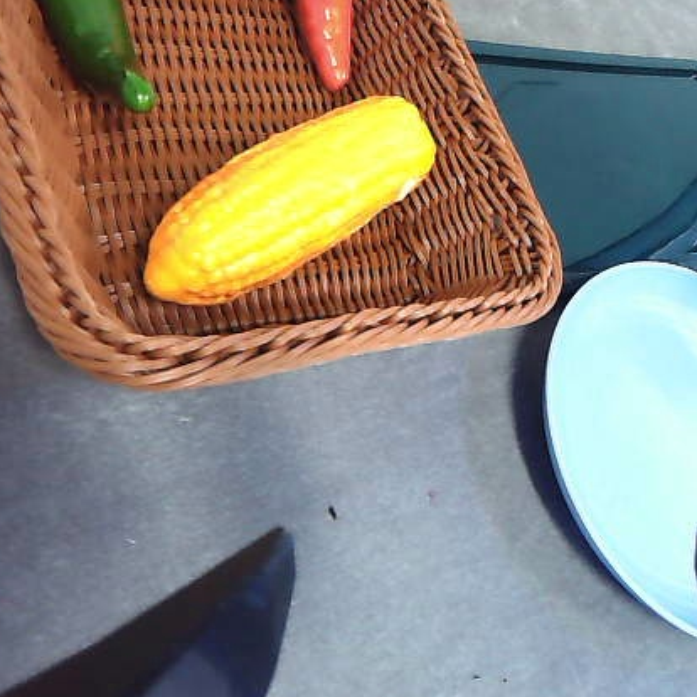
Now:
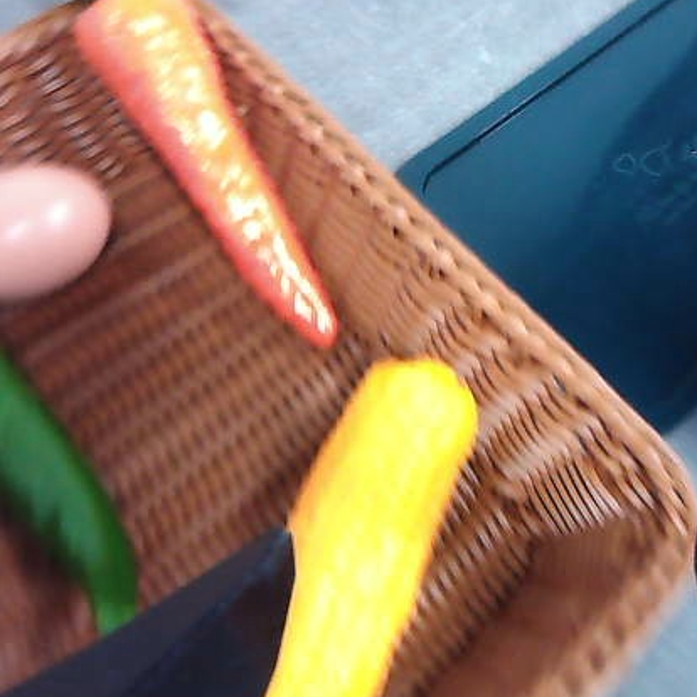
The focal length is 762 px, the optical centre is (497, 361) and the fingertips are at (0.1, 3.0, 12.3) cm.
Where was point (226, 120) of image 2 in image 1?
out of view
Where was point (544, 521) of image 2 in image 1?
[435, 281]
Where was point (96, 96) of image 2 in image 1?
out of view
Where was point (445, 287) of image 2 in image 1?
[449, 78]
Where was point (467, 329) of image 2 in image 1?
[451, 113]
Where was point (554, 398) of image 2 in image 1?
[491, 180]
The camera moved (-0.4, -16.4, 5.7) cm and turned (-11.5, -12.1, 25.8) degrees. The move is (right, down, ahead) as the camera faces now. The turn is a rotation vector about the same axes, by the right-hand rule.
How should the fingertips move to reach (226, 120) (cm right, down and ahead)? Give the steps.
In image 1: out of view, so can't triangulate
Depth by eye: about 27.7 cm
Right of the camera = (x - centre x) * depth / focal length = (226 - 497) * 27.7 / 762 = -9.9 cm
Down from the camera = (y - centre y) * depth / focal length = (120 - 361) * 27.7 / 762 = -8.8 cm
From the fingertips = (right, down, depth) - fingertips = (-9.9, -8.8, 27.7) - (0.1, 3.0, 12.3) = (-10.0, -11.8, 15.4) cm
Between the fingers? no
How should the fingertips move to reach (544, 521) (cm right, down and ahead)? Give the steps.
In image 1: (435, 281)
Lens distortion: small
With the camera's turn undone = (435, 281) rotated by (11.5, 12.1, -25.8) degrees = (527, 126)
Shift in y = 126 - 521 = -395 px
Pixels from centre = 126 - 361 = -235 px
Depth = (focal length * move down - pixels from centre * move ahead) / shift = (762 * (-16.4) - (-235) * 5.7) / (-395) = (-12496.8 - (-1339.5)) / (-395) = -11157.3 / (-395) = 28.2 cm
Right of the camera = (x - centre x) * depth / focal length = (544 - 497) * 28.2 / 762 = 1.7 cm
Down from the camera = (y - centre y) * depth / focal length = (521 - 361) * 28.2 / 762 = 5.9 cm
From the fingertips = (right, down, depth) - fingertips = (1.7, 5.9, 28.2) - (0.1, 3.0, 12.3) = (1.6, 2.9, 15.9) cm
Between the fingers? no
